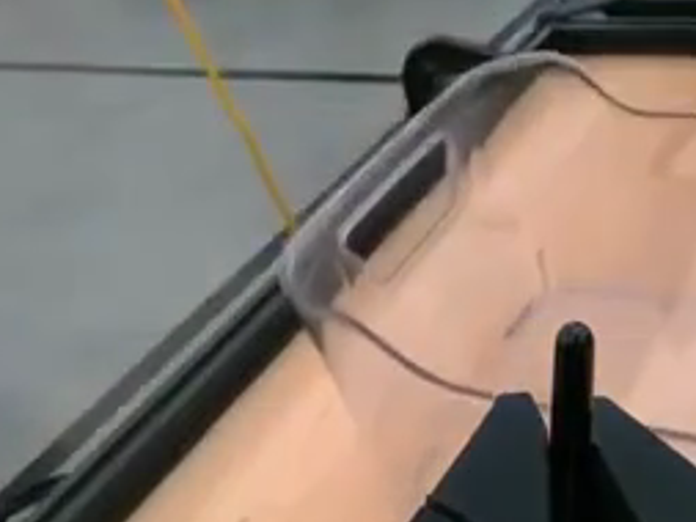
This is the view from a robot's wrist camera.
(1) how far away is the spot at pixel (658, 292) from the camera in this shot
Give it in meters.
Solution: 0.373 m
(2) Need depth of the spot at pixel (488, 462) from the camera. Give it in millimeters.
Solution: 83 mm
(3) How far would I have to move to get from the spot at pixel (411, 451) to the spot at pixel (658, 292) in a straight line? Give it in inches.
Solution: 5.2 in
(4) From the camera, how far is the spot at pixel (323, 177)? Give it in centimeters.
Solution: 246.3 cm
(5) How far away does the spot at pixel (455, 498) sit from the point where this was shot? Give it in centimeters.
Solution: 7.6 cm
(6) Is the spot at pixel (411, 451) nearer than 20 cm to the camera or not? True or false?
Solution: false
